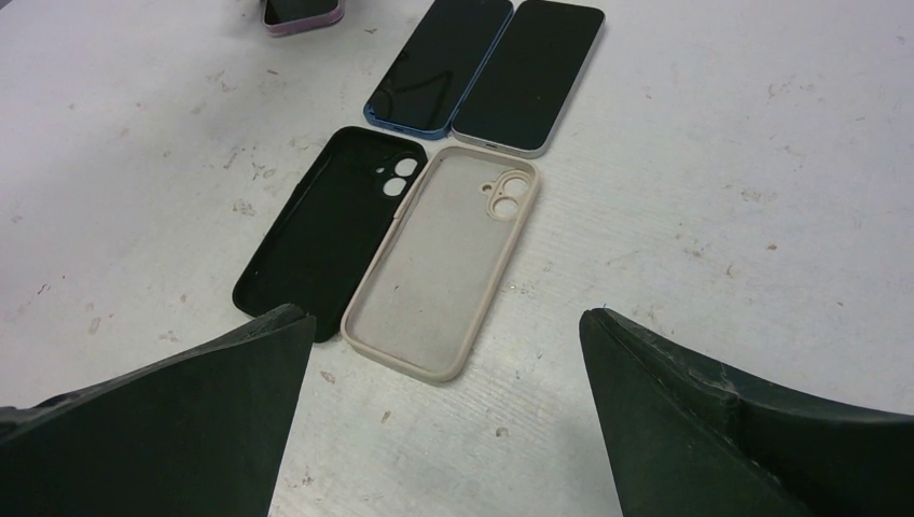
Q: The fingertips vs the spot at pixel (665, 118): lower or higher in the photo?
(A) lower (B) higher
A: A
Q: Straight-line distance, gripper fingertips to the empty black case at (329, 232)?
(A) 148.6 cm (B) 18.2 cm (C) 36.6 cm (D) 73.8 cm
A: B
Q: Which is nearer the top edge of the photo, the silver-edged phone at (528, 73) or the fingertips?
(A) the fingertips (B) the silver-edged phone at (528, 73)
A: B
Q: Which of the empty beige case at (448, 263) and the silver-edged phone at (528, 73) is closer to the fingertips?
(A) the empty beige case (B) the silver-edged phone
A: A
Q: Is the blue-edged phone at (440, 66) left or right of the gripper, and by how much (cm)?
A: Left 0.7 cm
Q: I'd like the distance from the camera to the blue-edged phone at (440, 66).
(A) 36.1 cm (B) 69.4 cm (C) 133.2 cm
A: A
